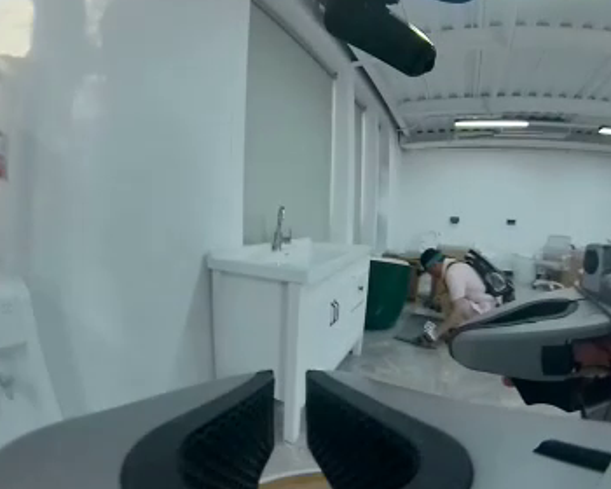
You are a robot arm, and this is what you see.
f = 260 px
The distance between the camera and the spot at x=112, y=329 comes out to 78 cm.
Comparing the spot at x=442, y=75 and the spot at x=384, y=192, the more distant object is the spot at x=384, y=192.
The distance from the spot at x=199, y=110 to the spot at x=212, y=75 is 20 cm.
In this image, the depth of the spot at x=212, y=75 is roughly 107 cm.
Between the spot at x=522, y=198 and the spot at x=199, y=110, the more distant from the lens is the spot at x=522, y=198.
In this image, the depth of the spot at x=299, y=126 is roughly 204 cm.
